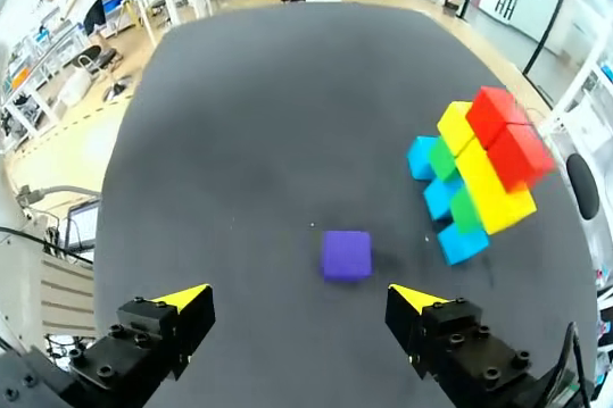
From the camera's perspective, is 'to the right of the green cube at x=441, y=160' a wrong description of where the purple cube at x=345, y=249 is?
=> yes
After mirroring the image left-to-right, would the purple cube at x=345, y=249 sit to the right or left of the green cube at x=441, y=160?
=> right
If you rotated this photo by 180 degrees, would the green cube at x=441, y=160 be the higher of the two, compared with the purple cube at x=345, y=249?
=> no
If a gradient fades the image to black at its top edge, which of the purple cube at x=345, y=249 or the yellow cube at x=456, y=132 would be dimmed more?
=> the yellow cube
